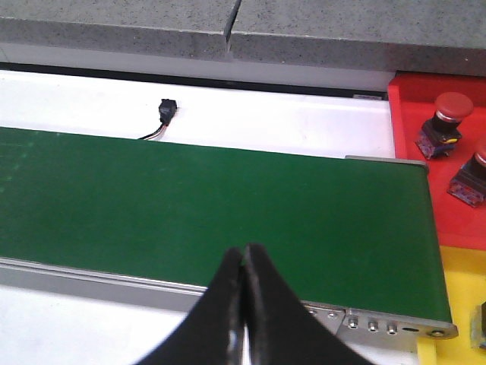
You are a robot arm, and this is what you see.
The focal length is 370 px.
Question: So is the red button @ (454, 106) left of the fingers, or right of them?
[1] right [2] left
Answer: 1

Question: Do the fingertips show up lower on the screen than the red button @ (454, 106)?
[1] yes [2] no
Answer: 1

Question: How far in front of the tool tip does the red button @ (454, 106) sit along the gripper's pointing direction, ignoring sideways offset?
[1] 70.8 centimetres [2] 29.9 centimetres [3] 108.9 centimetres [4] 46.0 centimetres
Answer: 2

